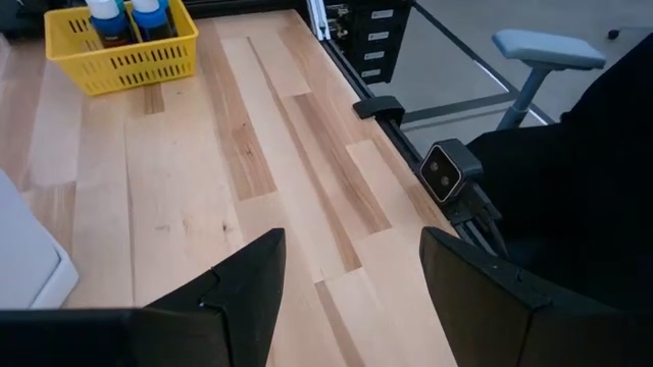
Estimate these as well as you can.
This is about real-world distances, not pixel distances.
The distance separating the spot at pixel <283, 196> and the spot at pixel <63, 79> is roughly 329 millimeters.
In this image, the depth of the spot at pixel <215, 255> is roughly 277 millimeters.
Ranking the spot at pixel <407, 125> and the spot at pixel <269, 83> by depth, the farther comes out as the spot at pixel <407, 125>.
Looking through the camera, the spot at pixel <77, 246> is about 272 millimeters away.
